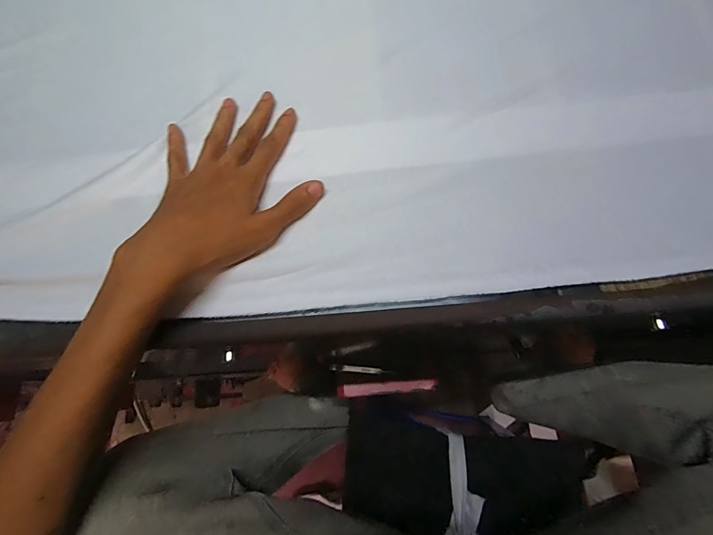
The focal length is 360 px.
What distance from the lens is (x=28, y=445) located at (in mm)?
227

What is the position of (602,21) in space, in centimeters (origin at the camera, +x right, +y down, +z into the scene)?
(34.3, -34.3, 50.3)

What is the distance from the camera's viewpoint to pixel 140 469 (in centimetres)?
27.9

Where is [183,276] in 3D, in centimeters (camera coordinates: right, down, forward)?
(-11.9, 0.6, 24.6)

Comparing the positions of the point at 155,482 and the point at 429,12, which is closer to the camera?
the point at 155,482

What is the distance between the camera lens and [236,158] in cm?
30.3

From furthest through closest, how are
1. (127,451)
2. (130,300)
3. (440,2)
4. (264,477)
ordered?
(440,2)
(264,477)
(127,451)
(130,300)

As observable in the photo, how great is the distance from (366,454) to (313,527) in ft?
0.95

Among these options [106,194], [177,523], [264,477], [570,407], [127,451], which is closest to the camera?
[177,523]

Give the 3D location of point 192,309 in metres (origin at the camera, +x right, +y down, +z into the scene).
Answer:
(-0.127, 0.033, 0.280)

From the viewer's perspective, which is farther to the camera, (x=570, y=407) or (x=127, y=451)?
(x=570, y=407)

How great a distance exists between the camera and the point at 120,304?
0.765 feet

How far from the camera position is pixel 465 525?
50.6 centimetres

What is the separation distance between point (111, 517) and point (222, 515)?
0.251 ft

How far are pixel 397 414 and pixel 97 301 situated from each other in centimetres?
50.2

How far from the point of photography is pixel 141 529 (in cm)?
25.1

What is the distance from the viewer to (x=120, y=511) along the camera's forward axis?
0.25m

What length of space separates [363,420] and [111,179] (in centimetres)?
51.1

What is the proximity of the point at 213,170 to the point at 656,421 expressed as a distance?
0.53 metres

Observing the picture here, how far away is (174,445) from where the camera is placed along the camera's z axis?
31.6 centimetres

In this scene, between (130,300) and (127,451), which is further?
(127,451)

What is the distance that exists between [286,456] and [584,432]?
0.40 meters

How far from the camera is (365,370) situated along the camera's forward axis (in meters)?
0.52
